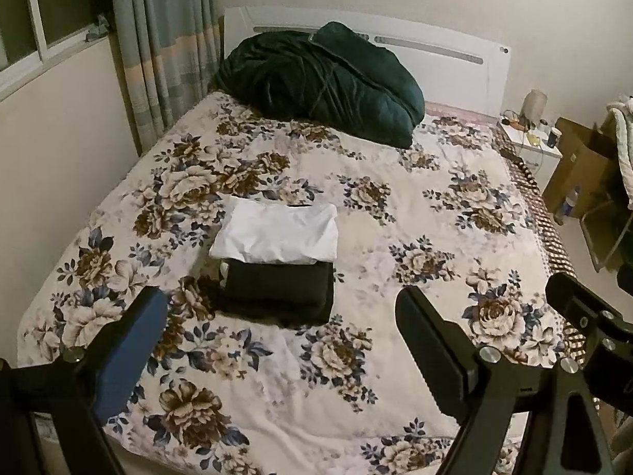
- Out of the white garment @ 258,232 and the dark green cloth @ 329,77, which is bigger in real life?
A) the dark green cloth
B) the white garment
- A
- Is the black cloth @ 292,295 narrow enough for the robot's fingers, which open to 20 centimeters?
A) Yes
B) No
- A
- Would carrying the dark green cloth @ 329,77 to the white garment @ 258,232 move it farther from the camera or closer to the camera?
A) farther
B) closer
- B
